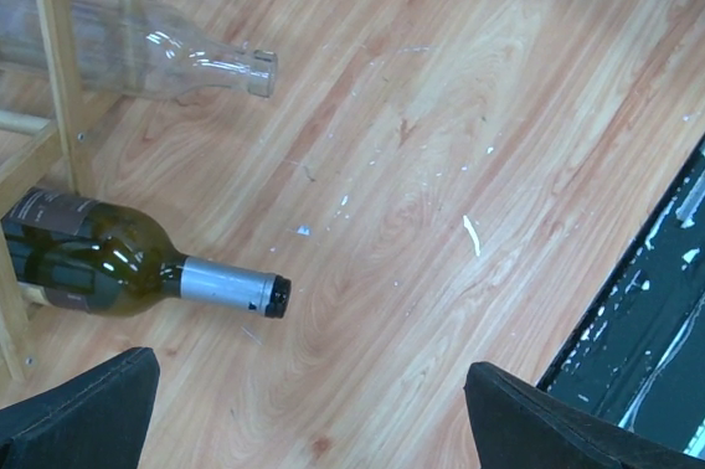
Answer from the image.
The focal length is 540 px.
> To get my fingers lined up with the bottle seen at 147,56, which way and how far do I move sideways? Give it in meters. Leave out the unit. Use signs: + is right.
-0.115
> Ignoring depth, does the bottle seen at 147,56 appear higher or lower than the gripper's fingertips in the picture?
higher
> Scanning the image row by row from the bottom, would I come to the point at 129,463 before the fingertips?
yes
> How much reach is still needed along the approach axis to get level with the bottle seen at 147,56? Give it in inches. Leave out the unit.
10.6
